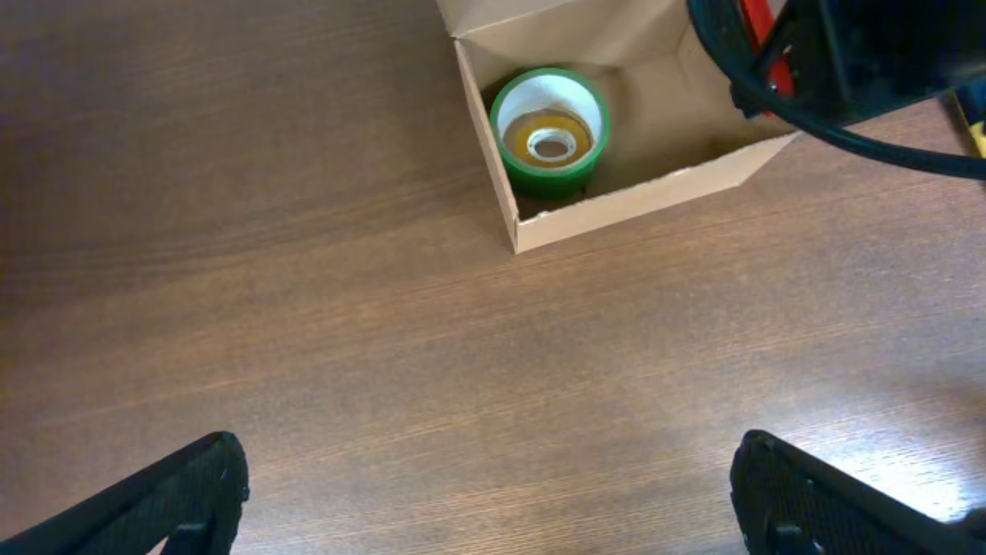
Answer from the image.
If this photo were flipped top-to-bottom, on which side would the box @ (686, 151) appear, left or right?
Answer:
right
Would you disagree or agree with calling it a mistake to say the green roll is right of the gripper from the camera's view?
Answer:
disagree
